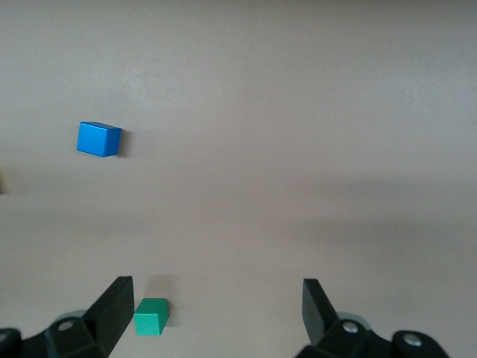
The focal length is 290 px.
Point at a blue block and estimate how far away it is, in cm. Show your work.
Location: (98, 138)
Edge pixels: (95, 154), (102, 123)
Size in pixels = √((102 − 95)² + (154 − 123)²) = 32 px
True size ≈ 5.4 cm
Distance from the camera = focal length × true size ÷ size in pixels = 290 × 5.4 ÷ 32 = 48.9 cm
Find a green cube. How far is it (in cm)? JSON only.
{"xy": [151, 315], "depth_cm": 54.3}
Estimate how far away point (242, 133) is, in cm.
51.5
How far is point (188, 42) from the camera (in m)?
0.491
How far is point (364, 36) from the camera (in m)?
0.474
